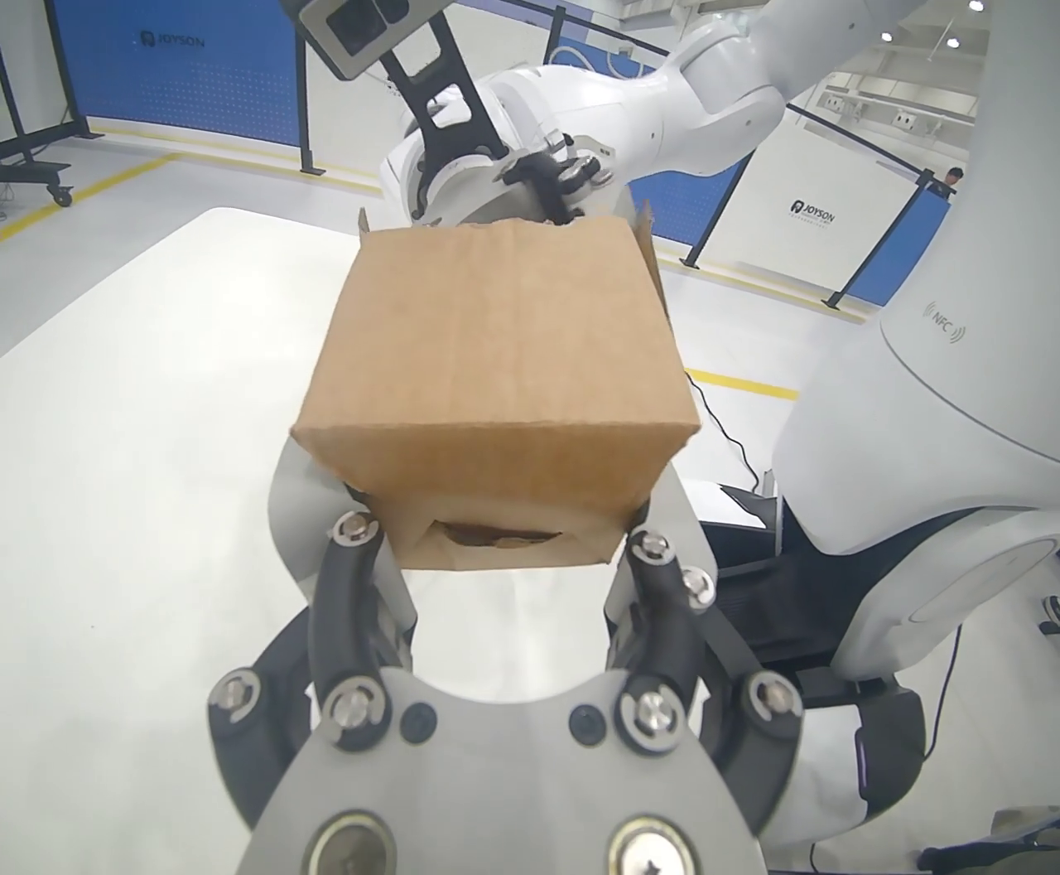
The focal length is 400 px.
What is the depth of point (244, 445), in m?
0.31
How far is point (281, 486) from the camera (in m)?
0.09
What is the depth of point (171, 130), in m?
2.41
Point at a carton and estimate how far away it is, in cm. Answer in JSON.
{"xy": [497, 347], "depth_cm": 8.4}
